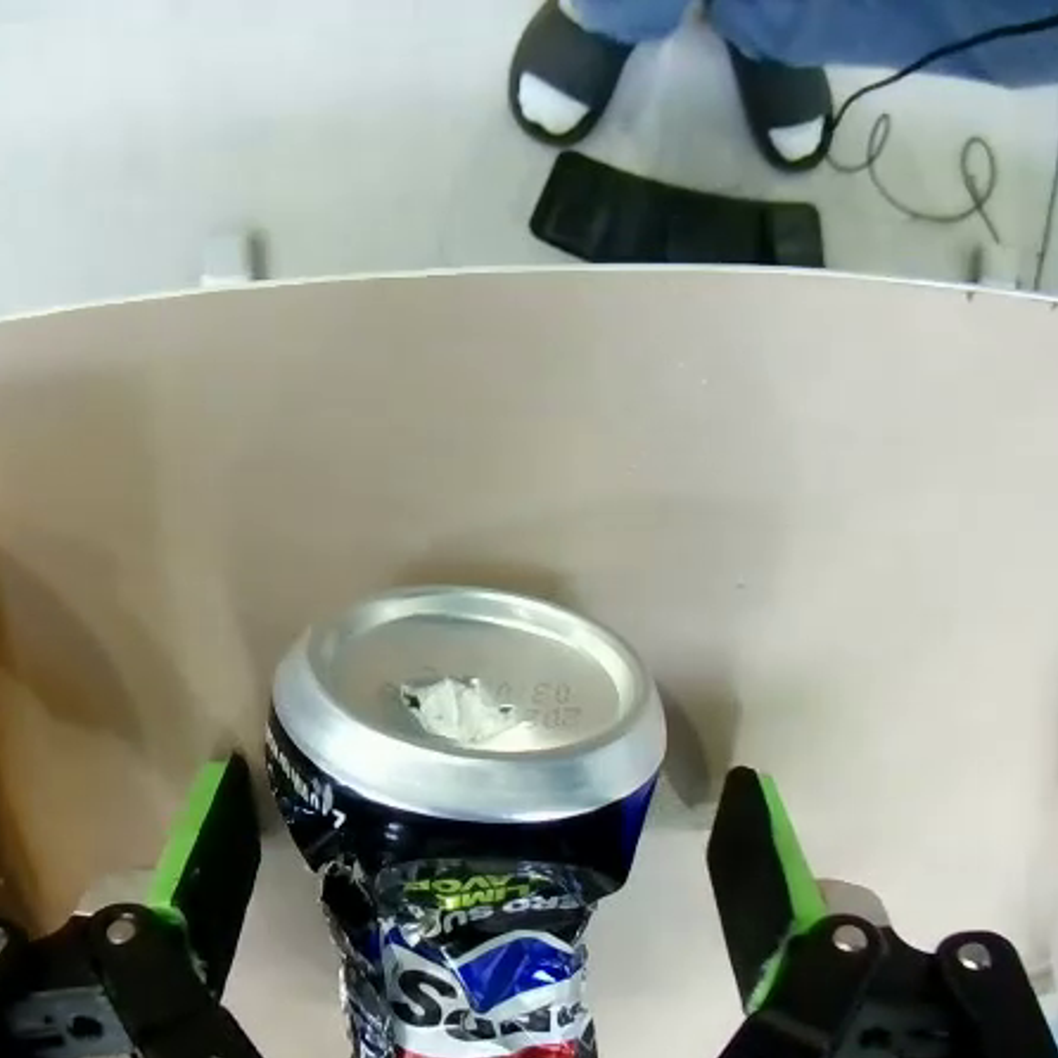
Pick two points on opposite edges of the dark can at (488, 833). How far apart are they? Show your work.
Real size ≈ 4.4 cm
Opposite edges: (285, 820), (635, 843)
Apparent size = √((635 − 285)² + (843 − 820)²) = 351 px
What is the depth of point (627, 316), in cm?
11.8
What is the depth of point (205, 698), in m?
0.142
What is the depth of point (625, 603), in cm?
13.6
